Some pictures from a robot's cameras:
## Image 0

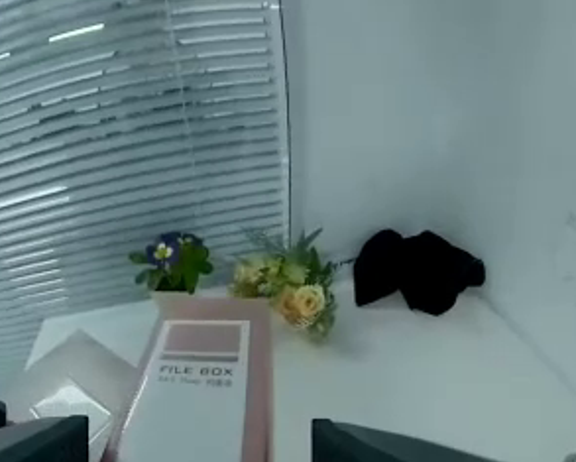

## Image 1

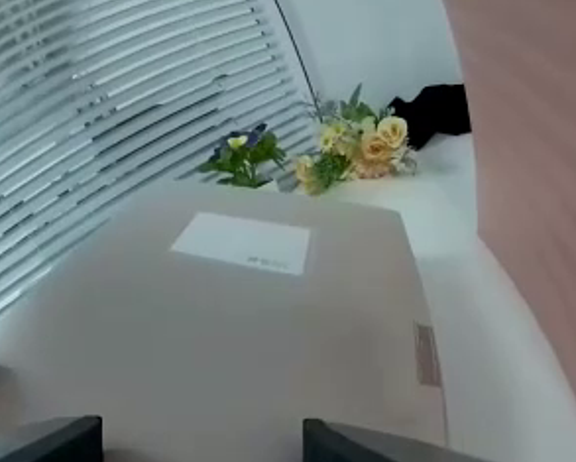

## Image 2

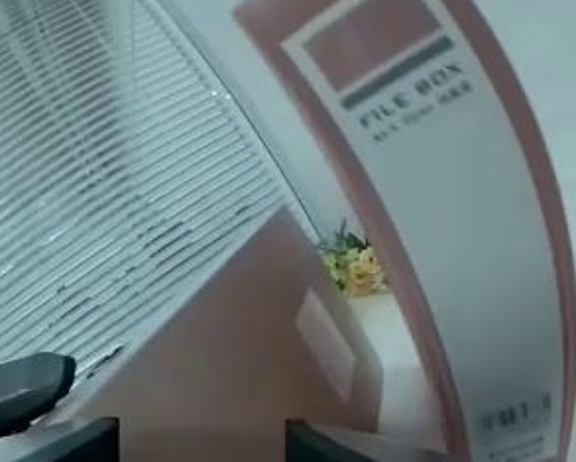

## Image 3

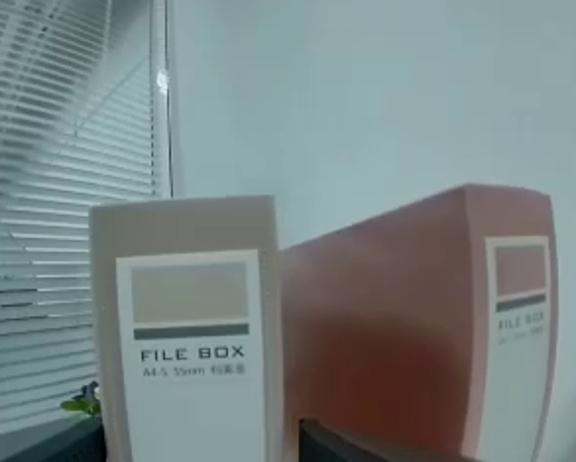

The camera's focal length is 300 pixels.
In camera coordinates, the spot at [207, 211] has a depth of 7.7 cm.
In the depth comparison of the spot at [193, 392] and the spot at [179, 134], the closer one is the spot at [193, 392].
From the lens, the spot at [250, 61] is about 91.1 cm away.
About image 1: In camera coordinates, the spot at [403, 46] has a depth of 65.5 cm.
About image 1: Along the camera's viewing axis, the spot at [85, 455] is 5.8 cm out.
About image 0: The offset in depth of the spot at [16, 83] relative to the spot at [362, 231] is -30.4 cm.
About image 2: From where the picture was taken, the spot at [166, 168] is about 58.5 cm away.
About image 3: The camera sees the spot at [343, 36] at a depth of 77.3 cm.
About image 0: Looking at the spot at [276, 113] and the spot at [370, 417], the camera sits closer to the spot at [370, 417].
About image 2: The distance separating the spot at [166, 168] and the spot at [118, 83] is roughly 22.6 cm.
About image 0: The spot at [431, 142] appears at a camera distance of 57.7 cm.
